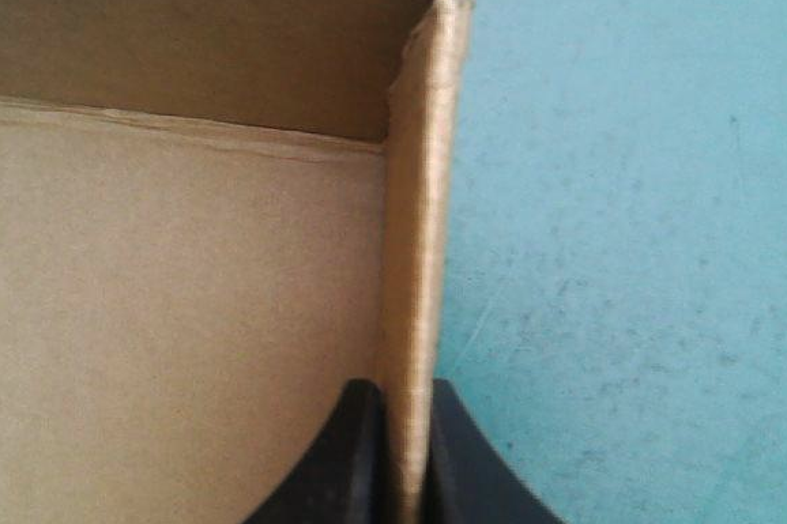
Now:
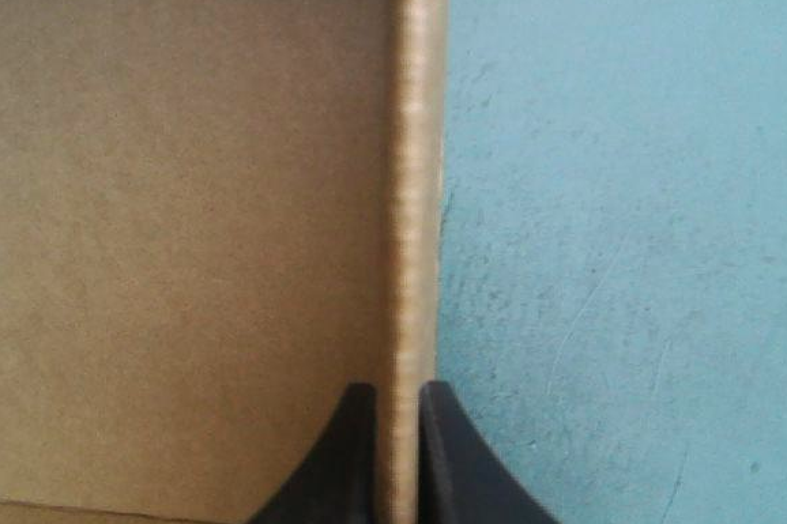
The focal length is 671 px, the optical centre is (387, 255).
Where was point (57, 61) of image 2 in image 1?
out of view
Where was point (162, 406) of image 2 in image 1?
out of view
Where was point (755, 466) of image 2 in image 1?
out of view
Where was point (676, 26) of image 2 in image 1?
out of view
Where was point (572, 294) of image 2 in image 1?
hidden
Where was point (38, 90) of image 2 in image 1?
out of view
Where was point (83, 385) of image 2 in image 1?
out of view
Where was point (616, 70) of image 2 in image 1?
out of view
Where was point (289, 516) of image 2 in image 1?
on the gripper
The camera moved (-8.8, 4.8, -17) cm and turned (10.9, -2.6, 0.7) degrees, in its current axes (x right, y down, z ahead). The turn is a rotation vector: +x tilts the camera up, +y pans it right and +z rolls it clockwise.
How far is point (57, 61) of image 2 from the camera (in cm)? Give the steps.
Match in image 1: out of view, so can't triangulate
Estimated depth ≈ 16.7 cm
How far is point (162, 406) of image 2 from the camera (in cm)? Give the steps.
Match in image 1: out of view, so can't triangulate
Estimated depth ≈ 17.7 cm
